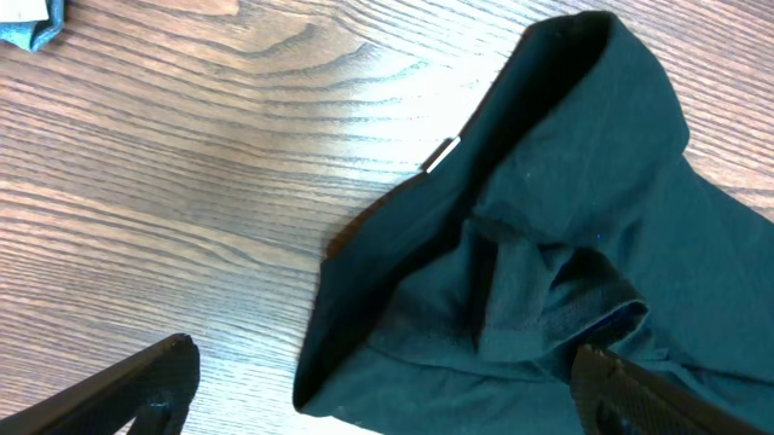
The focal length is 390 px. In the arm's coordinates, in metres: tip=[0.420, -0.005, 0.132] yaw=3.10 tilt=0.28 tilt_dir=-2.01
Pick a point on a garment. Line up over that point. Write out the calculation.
Garment: pixel (562, 243)
Going straight down, the gripper lands at: (360, 230)
Error right in the image ≈ 0.121 m
Error up in the image ≈ -0.008 m
Image right, in the arm's axes = (cos(yaw), sin(yaw)) = (cos(3.10), sin(3.10)) = (-0.999, 0.042)
Image up, in the arm's axes = (-sin(yaw), cos(yaw)) = (-0.042, -0.999)
Move = error right × image right + error up × image up = 0.121 × (-0.999, 0.042) + (-0.008) × (-0.042, -0.999) = (-0.121, 0.013) m
Target = tip + move = (0.420, -0.005) + (-0.121, 0.013) = (0.299, 0.008) m
Distance to move = √((-0.121)² + 0.013²) = 0.122 m
Already lined up (within 0.02 m)? 0.122 ≥ 0.02, so no
